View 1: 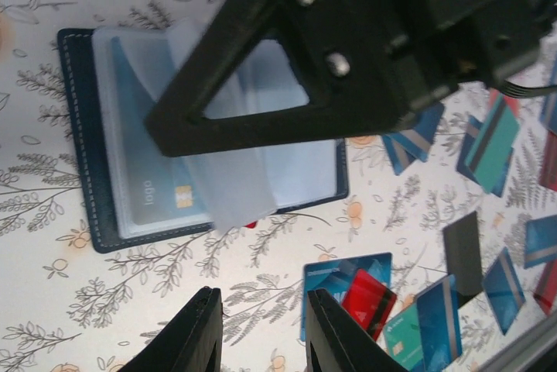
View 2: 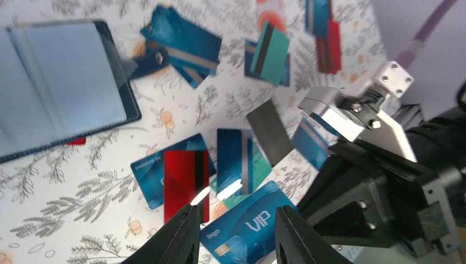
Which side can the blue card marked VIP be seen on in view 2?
right
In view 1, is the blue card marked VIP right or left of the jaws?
right
